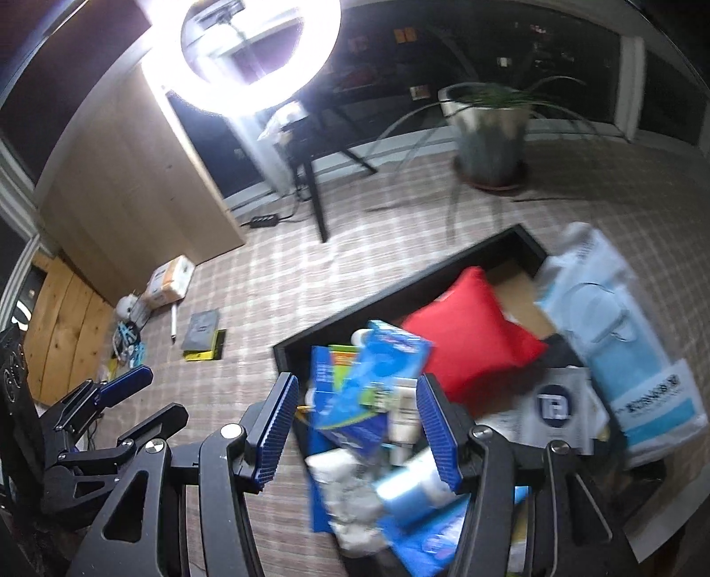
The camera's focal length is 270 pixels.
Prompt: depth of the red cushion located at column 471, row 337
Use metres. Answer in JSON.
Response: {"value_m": 0.196}

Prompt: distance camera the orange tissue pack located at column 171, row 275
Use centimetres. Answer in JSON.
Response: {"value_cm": 43.9}

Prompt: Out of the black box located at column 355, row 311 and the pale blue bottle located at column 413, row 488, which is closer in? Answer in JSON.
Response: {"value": "pale blue bottle"}

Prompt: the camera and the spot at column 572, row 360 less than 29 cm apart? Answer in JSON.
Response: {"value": true}

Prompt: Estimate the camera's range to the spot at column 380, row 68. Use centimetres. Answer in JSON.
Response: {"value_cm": 34.0}

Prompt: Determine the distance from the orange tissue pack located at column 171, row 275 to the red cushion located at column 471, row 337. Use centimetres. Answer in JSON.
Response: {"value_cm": 51.1}

